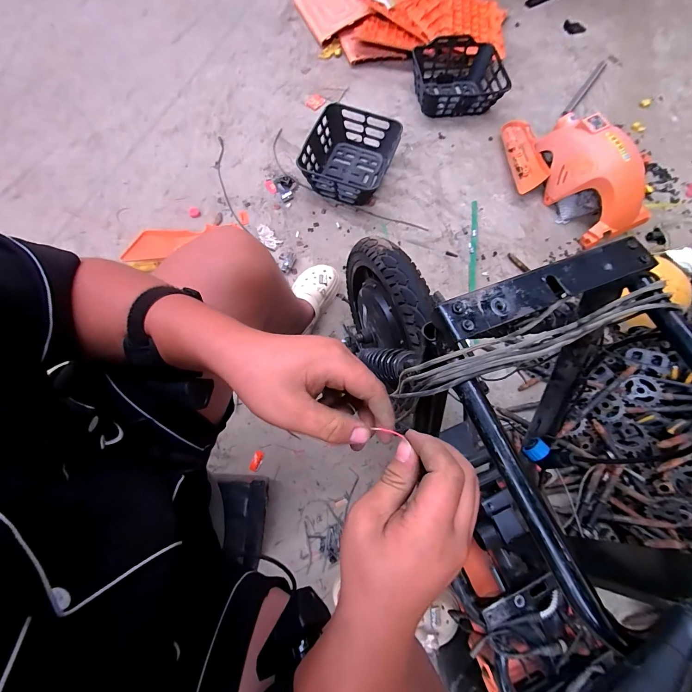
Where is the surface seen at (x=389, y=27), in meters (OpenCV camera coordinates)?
(0.190, -1.394, 1.384)

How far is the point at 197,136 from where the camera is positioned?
45.43 inches

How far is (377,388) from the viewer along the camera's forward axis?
0.235m

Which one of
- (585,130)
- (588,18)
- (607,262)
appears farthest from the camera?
(588,18)

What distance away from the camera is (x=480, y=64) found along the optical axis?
133.4 centimetres

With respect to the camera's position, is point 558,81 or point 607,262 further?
point 558,81

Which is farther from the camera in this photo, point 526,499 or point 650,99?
point 650,99

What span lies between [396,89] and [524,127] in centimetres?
54.0

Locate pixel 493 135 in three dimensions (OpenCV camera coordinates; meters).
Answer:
(0.596, -0.848, 1.273)

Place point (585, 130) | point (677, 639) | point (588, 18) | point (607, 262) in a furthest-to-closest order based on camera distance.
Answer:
point (588, 18), point (585, 130), point (607, 262), point (677, 639)

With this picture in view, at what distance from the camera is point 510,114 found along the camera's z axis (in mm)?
1305

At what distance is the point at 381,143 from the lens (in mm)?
1160

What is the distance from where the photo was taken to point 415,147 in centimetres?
122.6

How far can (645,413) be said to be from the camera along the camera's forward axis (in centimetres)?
82.2

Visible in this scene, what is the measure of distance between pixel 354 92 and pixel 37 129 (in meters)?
1.178

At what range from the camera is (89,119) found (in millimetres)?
1136

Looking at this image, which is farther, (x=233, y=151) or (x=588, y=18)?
(x=588, y=18)

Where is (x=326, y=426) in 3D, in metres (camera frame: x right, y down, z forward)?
(-0.014, 0.057, 0.224)

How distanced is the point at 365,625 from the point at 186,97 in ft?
5.595

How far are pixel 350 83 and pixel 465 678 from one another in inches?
74.27

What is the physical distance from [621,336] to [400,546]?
1168mm

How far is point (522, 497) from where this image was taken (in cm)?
22.0

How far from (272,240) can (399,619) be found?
101.5 cm
